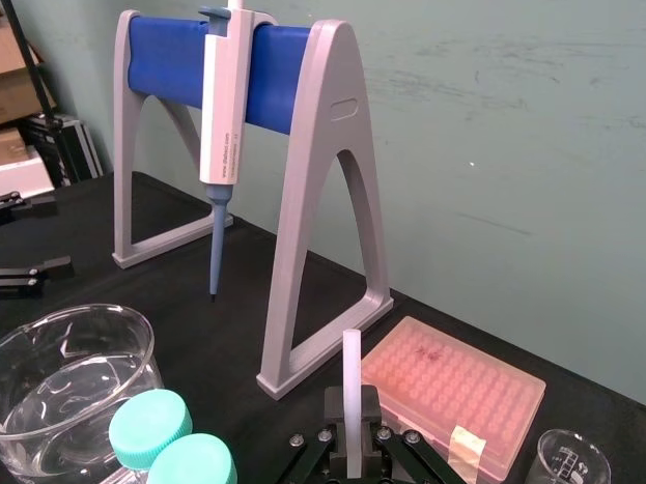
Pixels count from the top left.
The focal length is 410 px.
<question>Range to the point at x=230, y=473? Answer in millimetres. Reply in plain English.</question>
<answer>Looks like 164 mm.</answer>
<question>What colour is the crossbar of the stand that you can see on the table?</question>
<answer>The crossbar is blue.</answer>
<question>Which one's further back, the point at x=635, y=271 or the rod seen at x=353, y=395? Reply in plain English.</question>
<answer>Looks like the point at x=635, y=271.</answer>
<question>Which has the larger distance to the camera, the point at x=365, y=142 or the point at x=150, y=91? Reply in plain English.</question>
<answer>The more distant is the point at x=150, y=91.</answer>
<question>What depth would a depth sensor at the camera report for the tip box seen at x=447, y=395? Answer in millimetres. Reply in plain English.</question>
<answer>281 mm from the camera.</answer>
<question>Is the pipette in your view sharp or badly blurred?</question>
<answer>Fairly sharp</answer>
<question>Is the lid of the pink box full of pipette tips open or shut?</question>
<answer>The lid of the pink box is shut.</answer>
